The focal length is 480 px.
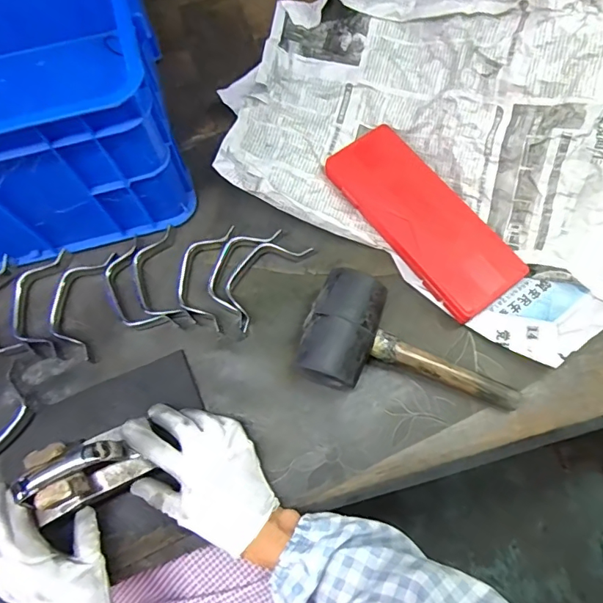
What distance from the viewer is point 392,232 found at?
544mm

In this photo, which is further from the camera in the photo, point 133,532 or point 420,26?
point 420,26

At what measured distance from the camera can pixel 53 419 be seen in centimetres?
50.5

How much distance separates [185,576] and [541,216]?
1.839 feet

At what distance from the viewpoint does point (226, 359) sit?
20.84 inches

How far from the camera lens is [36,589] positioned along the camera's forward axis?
1.341 ft

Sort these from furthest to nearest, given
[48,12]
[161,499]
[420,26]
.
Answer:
[48,12]
[420,26]
[161,499]

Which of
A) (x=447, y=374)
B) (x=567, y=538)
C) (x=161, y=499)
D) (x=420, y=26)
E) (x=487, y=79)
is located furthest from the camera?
(x=567, y=538)

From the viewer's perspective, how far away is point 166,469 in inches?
17.14

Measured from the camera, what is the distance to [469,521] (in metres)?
1.168

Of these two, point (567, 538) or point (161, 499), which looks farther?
point (567, 538)

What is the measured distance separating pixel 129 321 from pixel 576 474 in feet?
3.865

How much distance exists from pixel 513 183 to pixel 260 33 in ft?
1.416

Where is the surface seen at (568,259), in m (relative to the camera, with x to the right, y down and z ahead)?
(0.305, -0.048, 0.535)

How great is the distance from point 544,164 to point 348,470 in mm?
397

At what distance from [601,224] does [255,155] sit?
0.409m

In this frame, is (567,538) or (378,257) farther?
(567,538)

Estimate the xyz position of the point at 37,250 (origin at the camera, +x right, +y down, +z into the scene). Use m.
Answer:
(-0.302, -0.058, 0.561)

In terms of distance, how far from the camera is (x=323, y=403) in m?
0.512

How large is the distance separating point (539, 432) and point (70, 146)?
538mm

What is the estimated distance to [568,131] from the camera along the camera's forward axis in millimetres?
503

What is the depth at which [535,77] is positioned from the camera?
51.2 centimetres

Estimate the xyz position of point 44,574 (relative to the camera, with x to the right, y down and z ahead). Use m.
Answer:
(-0.220, 0.234, 0.411)
